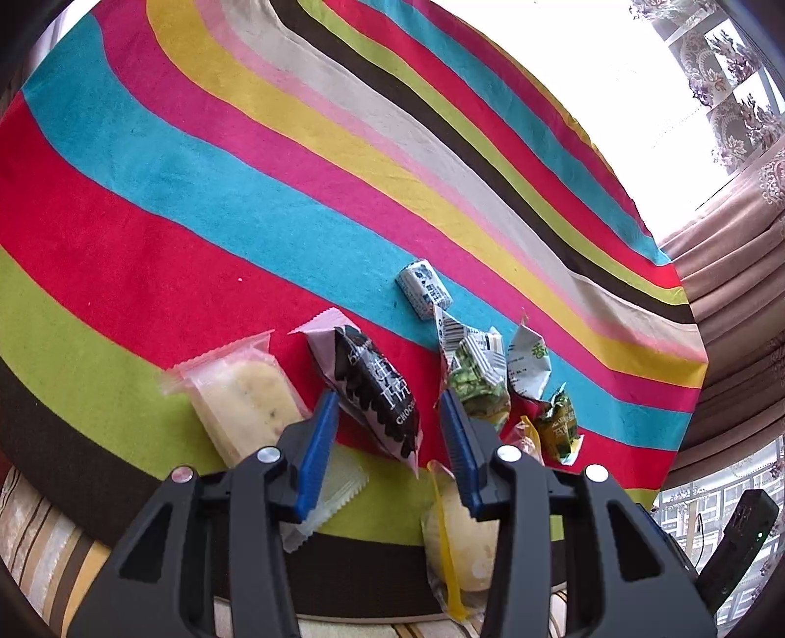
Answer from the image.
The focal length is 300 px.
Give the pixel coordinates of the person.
No person in view, so I can't say.
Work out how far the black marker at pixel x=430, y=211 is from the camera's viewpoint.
I can't find the black marker in this picture.
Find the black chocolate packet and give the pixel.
x=376, y=387
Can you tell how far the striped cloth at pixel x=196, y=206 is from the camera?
13.2cm
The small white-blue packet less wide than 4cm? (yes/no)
yes
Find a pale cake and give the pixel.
x=240, y=397
